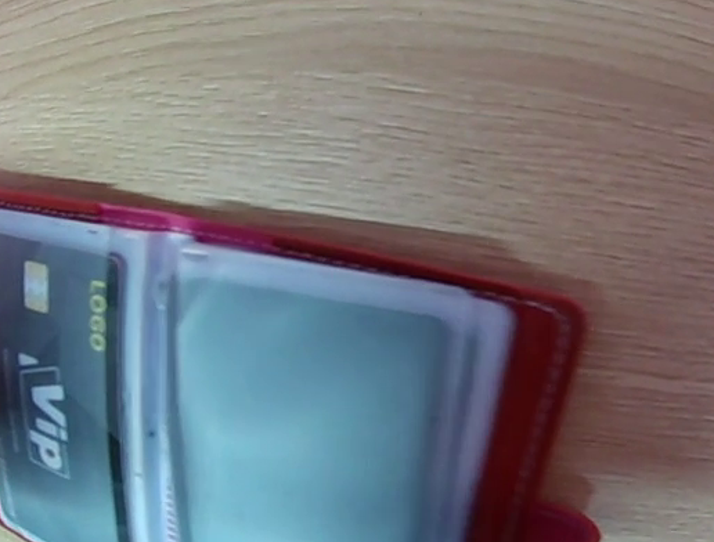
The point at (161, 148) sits 11.3 centimeters from the camera.
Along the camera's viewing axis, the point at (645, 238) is 9.1 centimeters out.
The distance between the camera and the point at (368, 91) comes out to 10.0 centimeters.
